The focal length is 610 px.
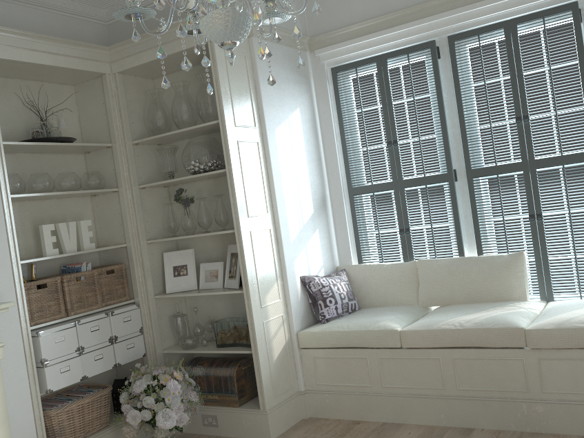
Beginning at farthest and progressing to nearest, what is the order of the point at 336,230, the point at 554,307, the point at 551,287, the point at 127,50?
the point at 336,230
the point at 127,50
the point at 551,287
the point at 554,307

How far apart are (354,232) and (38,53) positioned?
2.58m

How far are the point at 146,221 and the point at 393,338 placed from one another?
1.99 m

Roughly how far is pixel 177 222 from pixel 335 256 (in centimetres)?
128

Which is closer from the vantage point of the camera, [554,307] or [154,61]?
[554,307]

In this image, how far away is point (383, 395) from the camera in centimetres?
401

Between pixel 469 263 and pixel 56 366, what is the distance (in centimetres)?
281

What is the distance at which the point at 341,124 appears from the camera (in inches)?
190

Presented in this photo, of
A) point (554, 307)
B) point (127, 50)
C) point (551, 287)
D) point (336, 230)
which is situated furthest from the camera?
point (336, 230)

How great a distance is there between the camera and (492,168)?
424 centimetres

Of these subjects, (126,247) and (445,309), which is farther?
(126,247)

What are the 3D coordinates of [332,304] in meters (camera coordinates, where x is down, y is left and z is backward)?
(0.62, -0.29, -4.42)

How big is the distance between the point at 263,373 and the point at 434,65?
2475 mm

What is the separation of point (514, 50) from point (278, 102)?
1665 mm

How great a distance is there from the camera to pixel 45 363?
374cm

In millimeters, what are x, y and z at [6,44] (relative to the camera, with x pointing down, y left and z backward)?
(-1069, 1748, -3791)

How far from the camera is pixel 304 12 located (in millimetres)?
4936

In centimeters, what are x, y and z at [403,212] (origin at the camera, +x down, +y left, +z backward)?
(-5, -85, -462)

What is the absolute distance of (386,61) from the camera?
4.58 m

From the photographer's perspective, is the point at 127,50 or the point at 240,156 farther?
the point at 127,50

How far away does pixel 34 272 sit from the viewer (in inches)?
161

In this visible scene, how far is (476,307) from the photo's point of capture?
4.06m

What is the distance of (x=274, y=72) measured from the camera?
4.46m
